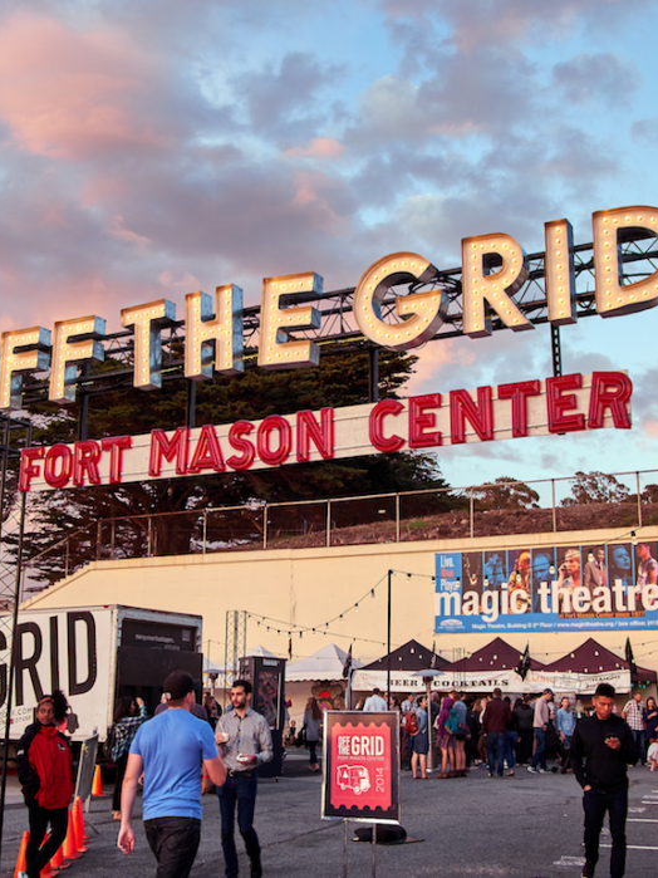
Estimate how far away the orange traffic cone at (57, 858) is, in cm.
949.2
